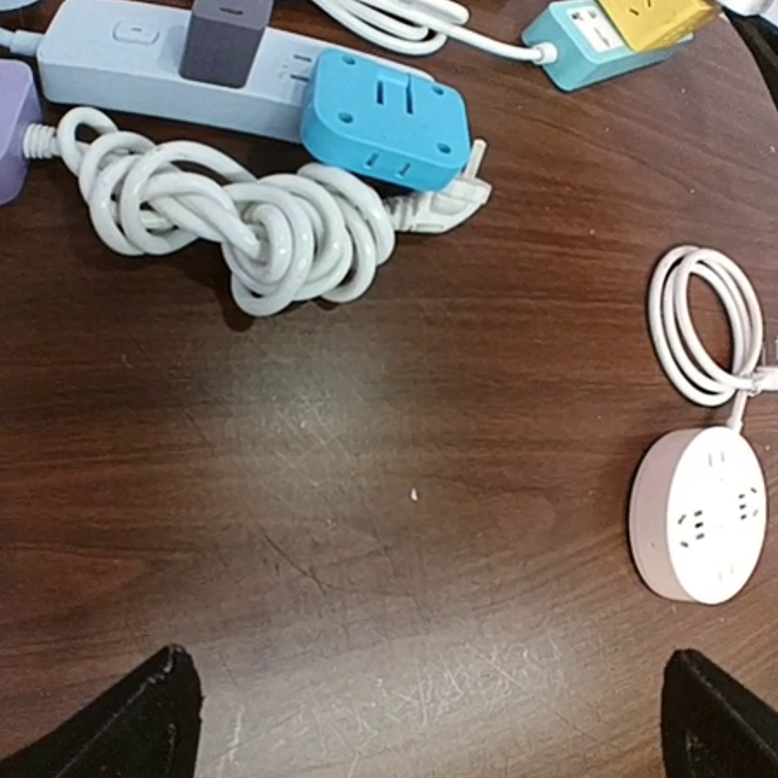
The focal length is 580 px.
To reach the grey plug from the image centre, should the gripper move away from or towards the image's right edge?
1) away from
2) towards
Answer: 1)
Which piece, right or left, would the light blue power strip land in if the picture were sliced top to bottom at a point between the light blue power strip and the round white socket?
1) right
2) left
Answer: 2)
Should someone push the round white socket rightward, as the camera sees it, to bring it within the gripper's reach?
1) yes
2) no
Answer: 2)
Relative to the light blue power strip, is the camera's pointing error a rightward one?
1) yes
2) no
Answer: 1)
If someone accidentally deleted half the image and the grey plug vanished, which half went, right or left?
1) left
2) right
Answer: 1)
Suppose a leash fixed at the camera lets a toy go as far as the grey plug at most. Could the toy get to the round white socket?
1) no
2) yes
Answer: 1)
